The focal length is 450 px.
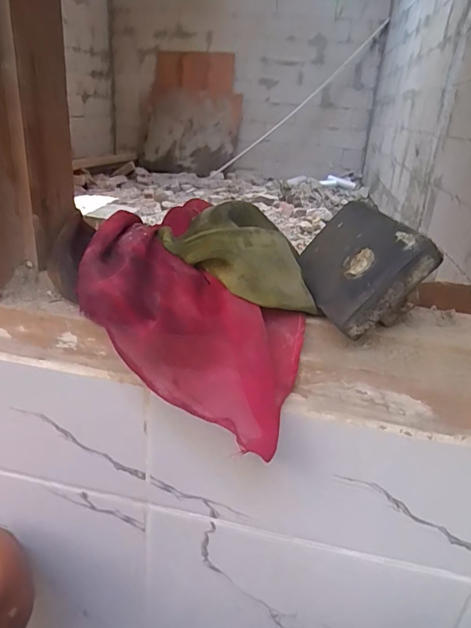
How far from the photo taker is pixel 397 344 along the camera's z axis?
30.2 cm

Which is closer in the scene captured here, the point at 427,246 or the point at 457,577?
the point at 427,246

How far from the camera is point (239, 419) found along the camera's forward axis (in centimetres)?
29.0

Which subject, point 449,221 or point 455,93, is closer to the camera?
point 449,221

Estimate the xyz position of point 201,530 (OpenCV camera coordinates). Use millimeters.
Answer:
(-27, 176, 364)

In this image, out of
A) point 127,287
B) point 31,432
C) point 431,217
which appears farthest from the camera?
point 431,217

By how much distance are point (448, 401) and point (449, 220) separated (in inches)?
71.50

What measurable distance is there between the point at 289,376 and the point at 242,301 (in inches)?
2.23

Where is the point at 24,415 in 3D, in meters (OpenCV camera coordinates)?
(-0.167, 0.081, 0.356)

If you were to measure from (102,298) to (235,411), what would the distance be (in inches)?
4.50

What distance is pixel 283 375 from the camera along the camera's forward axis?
0.288 metres

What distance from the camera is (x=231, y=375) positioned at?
0.958 feet

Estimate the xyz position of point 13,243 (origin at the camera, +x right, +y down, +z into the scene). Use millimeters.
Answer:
(-188, -60, 379)

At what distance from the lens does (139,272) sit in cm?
29.7

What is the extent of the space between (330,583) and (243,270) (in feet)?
0.853

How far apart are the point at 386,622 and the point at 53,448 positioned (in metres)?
0.304

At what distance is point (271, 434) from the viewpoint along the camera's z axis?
0.291 m

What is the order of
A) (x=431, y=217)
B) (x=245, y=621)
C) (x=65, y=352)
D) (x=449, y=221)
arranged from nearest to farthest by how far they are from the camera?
(x=65, y=352)
(x=245, y=621)
(x=449, y=221)
(x=431, y=217)

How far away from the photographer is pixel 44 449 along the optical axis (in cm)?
36.8

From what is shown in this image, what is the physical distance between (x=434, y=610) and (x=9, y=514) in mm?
369

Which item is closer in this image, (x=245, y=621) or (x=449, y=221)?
(x=245, y=621)

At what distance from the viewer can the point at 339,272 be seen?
30.6 cm

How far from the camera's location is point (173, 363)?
296mm
